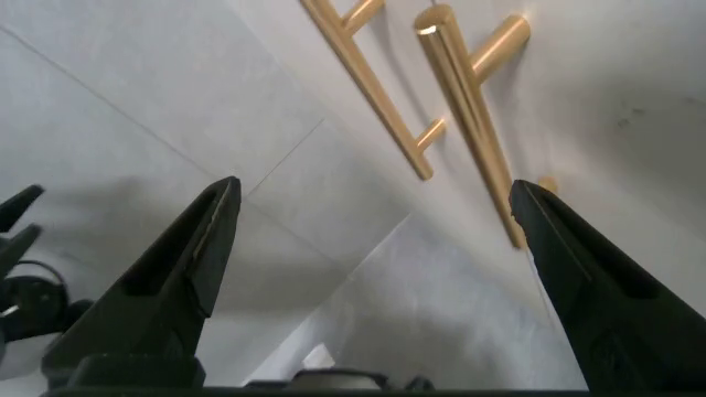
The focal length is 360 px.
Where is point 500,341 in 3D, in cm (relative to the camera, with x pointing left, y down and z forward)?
(-28.2, 27.4, 68.7)

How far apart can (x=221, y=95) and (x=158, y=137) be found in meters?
0.11

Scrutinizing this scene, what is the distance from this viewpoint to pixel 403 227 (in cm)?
93.2

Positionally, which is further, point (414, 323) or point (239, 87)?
point (414, 323)

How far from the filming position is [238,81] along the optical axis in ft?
1.77

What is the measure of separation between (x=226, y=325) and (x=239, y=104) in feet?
1.76

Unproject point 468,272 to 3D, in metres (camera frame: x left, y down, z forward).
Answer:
(-0.252, 0.164, 0.784)

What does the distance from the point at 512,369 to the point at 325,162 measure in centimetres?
51.3

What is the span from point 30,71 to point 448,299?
774mm

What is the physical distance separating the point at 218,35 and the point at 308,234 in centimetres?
44.3

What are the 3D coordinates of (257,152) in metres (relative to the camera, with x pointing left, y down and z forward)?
(0.161, -0.076, 0.630)

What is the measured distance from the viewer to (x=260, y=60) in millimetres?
537

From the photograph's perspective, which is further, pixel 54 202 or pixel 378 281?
pixel 378 281

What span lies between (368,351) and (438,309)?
7.32 inches

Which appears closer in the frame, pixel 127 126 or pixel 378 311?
pixel 127 126

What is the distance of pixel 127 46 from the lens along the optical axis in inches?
17.83

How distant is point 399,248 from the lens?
0.91 metres

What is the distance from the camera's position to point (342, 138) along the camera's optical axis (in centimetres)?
70.0

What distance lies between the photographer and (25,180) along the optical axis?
0.49 meters

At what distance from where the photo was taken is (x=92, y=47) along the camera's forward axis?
1.436ft

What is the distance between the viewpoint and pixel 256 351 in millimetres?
945
